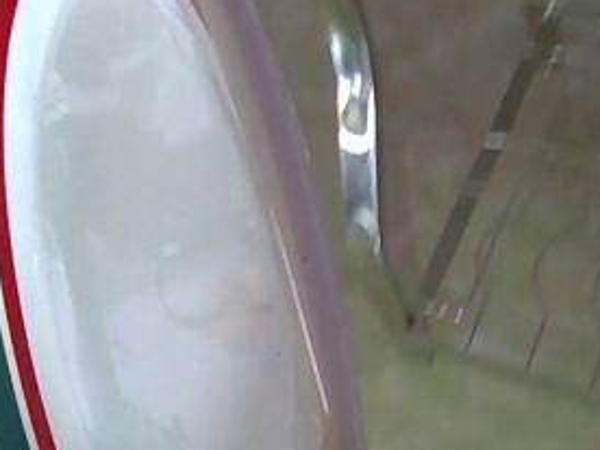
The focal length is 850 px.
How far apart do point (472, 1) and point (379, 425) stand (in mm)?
374

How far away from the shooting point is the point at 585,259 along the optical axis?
0.553m

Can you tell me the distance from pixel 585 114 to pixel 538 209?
3.46 inches

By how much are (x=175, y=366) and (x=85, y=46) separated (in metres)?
0.064

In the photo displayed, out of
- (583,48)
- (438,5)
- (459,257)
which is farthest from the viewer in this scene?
(438,5)

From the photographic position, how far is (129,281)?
17.6cm

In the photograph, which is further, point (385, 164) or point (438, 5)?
point (438, 5)

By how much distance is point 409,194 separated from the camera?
63.1 centimetres

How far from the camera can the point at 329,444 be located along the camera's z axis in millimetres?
76

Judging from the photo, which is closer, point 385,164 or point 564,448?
point 564,448

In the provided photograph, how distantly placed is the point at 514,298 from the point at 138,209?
432 millimetres

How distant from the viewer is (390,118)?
675 mm

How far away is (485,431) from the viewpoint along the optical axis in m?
0.518

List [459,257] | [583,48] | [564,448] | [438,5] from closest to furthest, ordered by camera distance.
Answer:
1. [564,448]
2. [459,257]
3. [583,48]
4. [438,5]

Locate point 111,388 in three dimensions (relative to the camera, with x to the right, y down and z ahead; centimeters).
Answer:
(-4.2, 3.7, 19.4)

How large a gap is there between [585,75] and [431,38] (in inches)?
5.42

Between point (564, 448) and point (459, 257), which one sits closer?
point (564, 448)

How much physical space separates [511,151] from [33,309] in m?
0.469

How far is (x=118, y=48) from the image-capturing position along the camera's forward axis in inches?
5.89

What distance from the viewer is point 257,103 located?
3.02 inches

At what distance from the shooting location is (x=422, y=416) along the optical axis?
537mm

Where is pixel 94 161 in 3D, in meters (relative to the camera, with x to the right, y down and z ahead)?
(-0.042, -0.013, 0.174)

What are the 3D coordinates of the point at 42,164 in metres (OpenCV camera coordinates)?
(-0.058, -0.014, 0.193)
